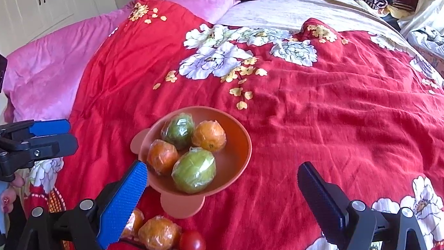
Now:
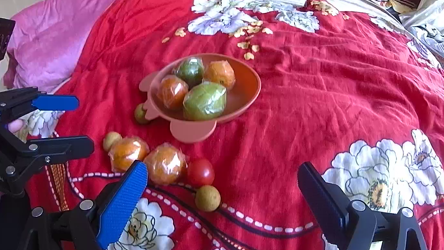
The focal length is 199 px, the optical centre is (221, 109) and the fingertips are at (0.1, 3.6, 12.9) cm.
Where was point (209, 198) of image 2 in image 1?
out of view
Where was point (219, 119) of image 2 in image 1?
[208, 193]
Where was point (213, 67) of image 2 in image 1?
[201, 131]
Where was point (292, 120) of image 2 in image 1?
[283, 189]
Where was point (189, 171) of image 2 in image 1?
[181, 241]
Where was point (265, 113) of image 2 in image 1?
[256, 181]
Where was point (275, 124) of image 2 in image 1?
[265, 194]
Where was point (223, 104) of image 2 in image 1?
[213, 173]
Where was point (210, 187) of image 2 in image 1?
out of view
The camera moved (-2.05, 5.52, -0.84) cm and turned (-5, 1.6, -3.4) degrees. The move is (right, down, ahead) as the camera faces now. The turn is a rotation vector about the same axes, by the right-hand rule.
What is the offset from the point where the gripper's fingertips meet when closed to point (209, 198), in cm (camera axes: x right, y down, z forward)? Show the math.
Same point in image 1: out of view, so can't triangulate
Estimated depth ≈ 15.3 cm
Right of the camera ≈ -1.0 cm
Down from the camera ≈ 7.3 cm
Offset = (right, down, depth) - fingertips = (-1.0, 7.3, 15.3) - (0.1, 3.6, 12.9) = (-1.1, 3.7, 2.4) cm
Would the fingertips close on that exact spot? no
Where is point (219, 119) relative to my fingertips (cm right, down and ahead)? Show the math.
Same point in image 1: (208, 193)
Lens distortion: too large to triangulate
Estimated depth ≈ 19.4 cm
Right of the camera = (x - centre x) · depth / focal length = (219 - 221) · 19.4 / 199 = -0.2 cm
Down from the camera = (y - centre y) · depth / focal length = (119 - 109) · 19.4 / 199 = 1.0 cm
Offset = (right, down, depth) - fingertips = (-0.2, 1.0, 19.4) - (0.1, 3.6, 12.9) = (-0.3, -2.6, 6.5) cm
Would the fingertips close on that exact spot? no
